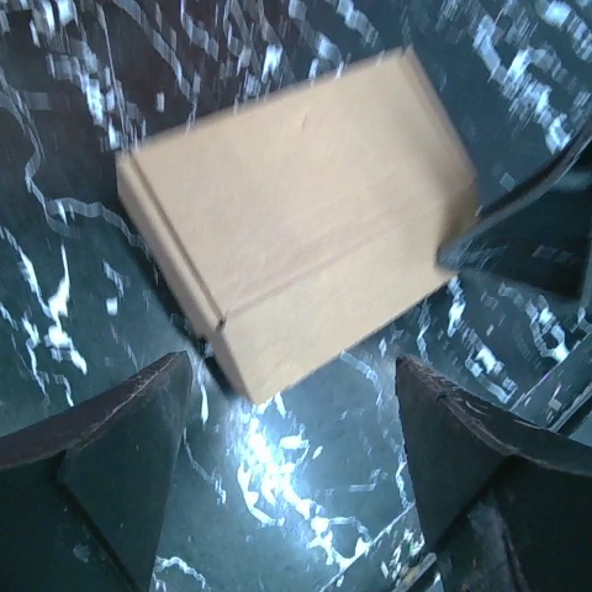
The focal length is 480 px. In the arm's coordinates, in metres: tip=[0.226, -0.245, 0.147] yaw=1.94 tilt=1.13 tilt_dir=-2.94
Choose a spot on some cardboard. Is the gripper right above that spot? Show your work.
Cardboard: pixel (292, 216)
Where the gripper would land: (226, 382)
Gap right in the image ≈ 0.024 m
Gap up in the image ≈ 0.082 m
Image right, in the arm's axes = (cos(yaw), sin(yaw)) = (cos(1.94), sin(1.94)) = (-0.361, 0.933)
Image up, in the arm's axes = (-sin(yaw), cos(yaw)) = (-0.933, -0.361)
Move = gap right * image right + gap up * image up = 0.024 * (-0.361, 0.933) + 0.082 * (-0.933, -0.361) = (-0.085, -0.007) m
Goal = tip + move = (0.226, -0.245) + (-0.085, -0.007) = (0.141, -0.252) m
Distance to move = sqrt((-0.085)^2 + (-0.007)^2) = 0.085 m
Lined up (within 0.02 m)? 0.085 >= 0.02, so no
